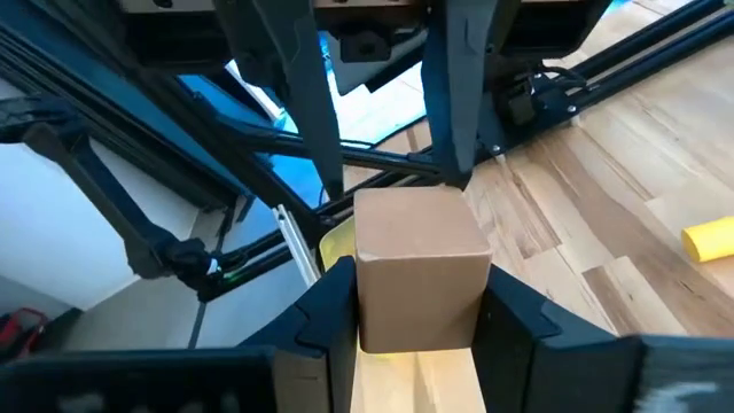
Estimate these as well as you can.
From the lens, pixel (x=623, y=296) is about 34 cm away.
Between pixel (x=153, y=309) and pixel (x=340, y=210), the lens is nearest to pixel (x=340, y=210).
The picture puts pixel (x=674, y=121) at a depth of 42 cm.
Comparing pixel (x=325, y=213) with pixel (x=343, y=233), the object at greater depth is pixel (x=325, y=213).
